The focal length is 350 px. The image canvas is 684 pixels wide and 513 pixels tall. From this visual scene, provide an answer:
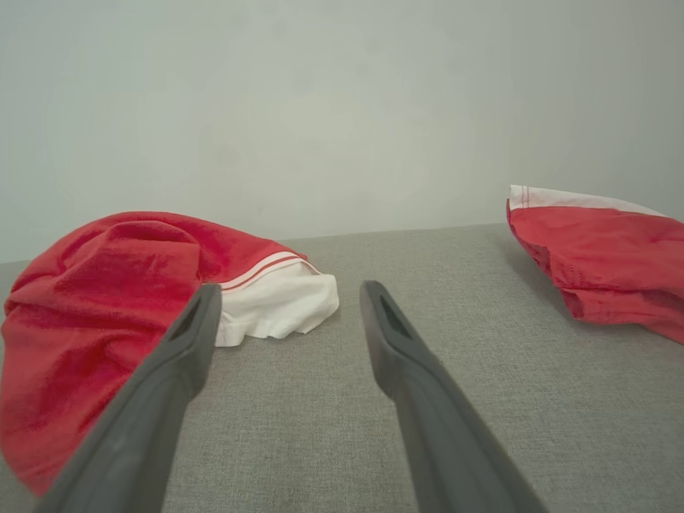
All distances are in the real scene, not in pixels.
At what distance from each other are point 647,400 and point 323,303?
0.203m

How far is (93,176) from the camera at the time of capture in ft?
1.878

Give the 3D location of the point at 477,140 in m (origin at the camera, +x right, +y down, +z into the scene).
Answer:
(0.202, -0.176, 0.553)

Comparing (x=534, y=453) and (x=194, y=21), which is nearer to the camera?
(x=534, y=453)

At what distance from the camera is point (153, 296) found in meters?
0.232

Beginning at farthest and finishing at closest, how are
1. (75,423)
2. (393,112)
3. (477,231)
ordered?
(393,112) → (477,231) → (75,423)

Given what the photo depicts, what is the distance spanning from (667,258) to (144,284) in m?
0.374

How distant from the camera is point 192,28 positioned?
1.570 ft

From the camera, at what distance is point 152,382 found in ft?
0.218

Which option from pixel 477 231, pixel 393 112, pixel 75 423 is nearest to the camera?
pixel 75 423

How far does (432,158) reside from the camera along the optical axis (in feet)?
1.853

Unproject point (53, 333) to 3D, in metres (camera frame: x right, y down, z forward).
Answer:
(-0.191, 0.051, 0.208)

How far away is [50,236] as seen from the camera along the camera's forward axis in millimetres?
624

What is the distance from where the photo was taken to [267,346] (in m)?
0.259

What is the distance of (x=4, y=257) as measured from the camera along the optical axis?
2.124ft

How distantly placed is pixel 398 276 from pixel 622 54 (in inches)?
18.49

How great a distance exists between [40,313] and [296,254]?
0.188 m

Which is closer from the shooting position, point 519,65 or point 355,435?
point 355,435

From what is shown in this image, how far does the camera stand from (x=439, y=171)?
57.4 cm

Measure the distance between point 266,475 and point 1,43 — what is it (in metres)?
0.743

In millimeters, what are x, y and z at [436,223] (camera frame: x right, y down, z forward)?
(157, -56, 614)

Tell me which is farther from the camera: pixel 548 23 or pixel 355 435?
pixel 548 23

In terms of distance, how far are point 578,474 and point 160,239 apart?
0.955 ft
